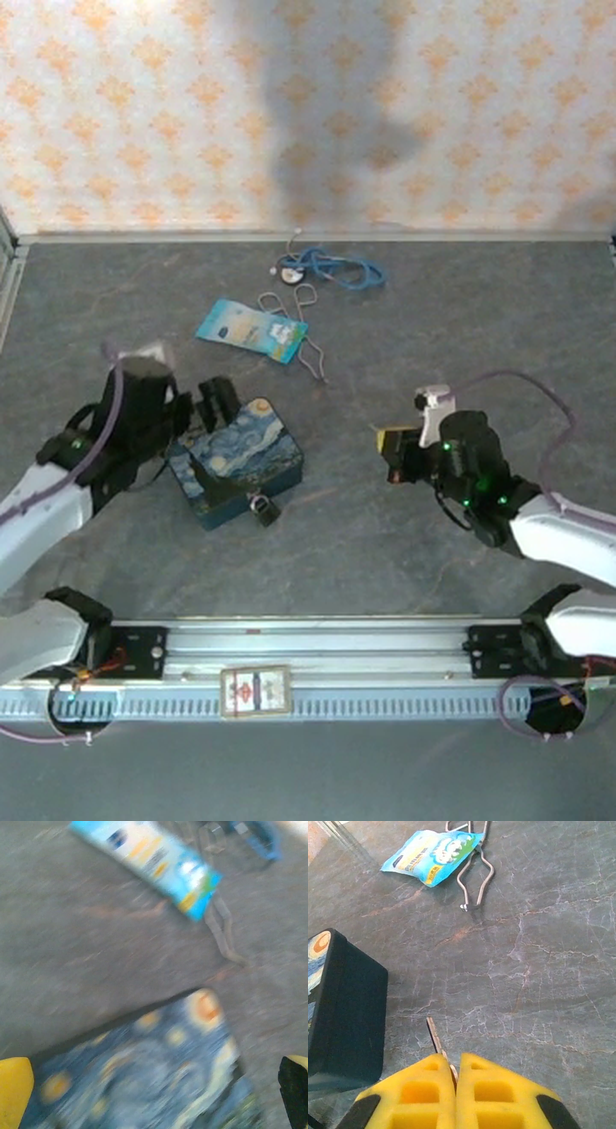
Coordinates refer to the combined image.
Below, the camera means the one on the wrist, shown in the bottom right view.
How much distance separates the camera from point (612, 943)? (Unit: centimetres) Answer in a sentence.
From where the picture was taken, point (612, 943) is about 17.8 cm away.

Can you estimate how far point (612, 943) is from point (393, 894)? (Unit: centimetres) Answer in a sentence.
The distance from point (393, 894) to point (612, 943) is 28.1 cm.

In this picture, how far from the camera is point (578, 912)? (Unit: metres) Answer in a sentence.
Point (578, 912) lies at roughly 0.201 m from the camera.

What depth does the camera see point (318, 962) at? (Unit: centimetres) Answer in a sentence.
The depth of point (318, 962) is 20.2 cm.

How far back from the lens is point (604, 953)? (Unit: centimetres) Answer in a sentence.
In this image, the depth of point (604, 953) is roughly 17.7 cm.

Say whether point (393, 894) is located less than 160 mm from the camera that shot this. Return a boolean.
False

